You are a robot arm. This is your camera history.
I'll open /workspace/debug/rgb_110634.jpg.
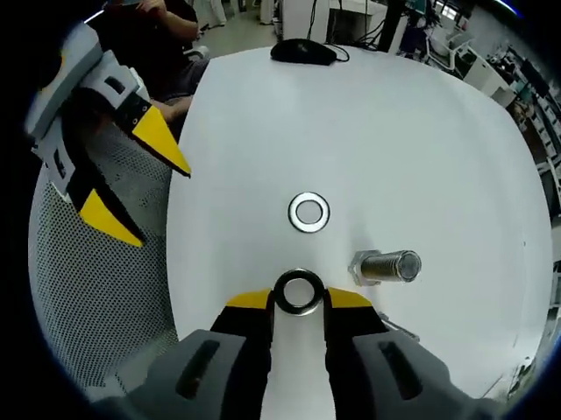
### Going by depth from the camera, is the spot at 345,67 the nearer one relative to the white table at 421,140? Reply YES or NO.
NO

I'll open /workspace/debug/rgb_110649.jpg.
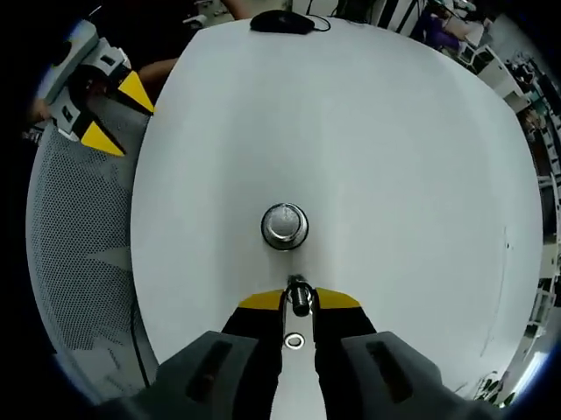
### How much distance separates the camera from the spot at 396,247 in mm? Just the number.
154

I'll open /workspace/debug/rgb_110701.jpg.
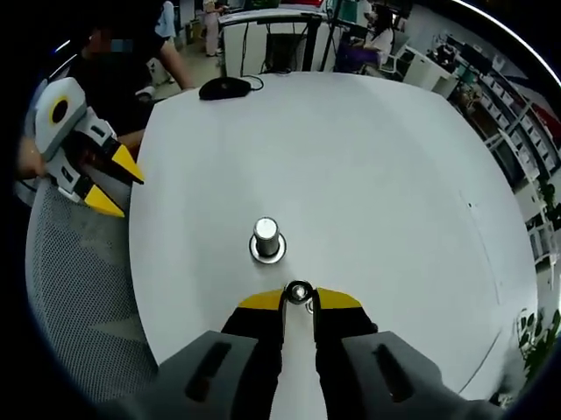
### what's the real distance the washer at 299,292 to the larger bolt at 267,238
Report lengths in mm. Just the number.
45

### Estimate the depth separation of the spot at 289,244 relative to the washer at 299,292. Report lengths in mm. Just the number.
77

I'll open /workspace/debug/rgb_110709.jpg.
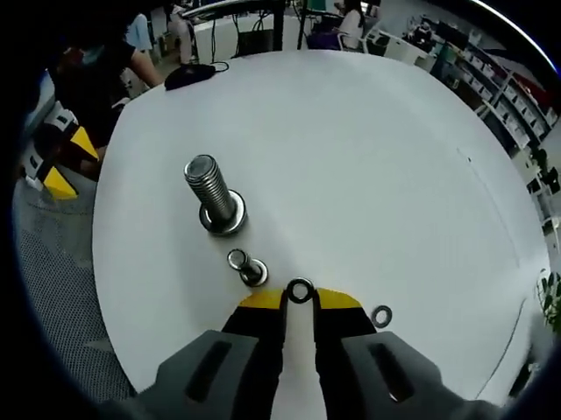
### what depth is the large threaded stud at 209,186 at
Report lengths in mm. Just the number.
90

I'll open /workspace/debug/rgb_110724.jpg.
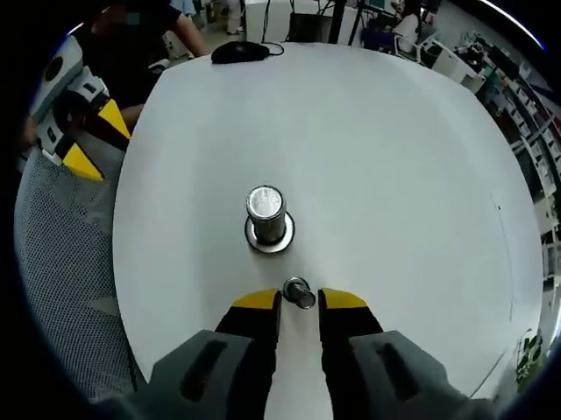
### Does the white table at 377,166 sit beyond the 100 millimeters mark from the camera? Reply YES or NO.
YES

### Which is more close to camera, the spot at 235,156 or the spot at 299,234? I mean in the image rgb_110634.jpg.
spot at 299,234

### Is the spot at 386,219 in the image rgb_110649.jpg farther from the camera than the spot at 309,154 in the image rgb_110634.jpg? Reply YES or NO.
NO

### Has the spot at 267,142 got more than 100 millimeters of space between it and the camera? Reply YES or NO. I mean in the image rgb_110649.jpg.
YES

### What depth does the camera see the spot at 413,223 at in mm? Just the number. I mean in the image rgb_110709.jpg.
153

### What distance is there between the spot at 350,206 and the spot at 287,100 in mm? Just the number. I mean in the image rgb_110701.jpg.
248

